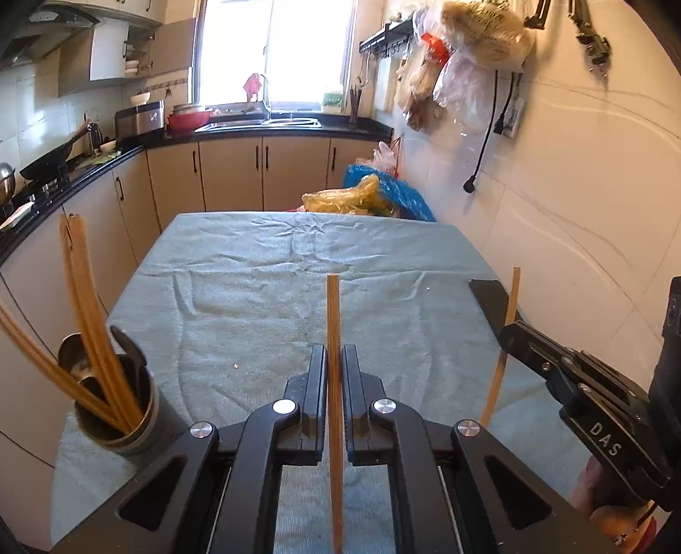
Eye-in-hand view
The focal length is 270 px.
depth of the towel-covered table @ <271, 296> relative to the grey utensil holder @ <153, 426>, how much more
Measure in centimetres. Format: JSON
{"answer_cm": 24.5}
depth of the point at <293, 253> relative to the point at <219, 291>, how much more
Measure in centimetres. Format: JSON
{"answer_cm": 9.8}
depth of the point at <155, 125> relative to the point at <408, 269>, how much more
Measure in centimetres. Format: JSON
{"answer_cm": 59.9}
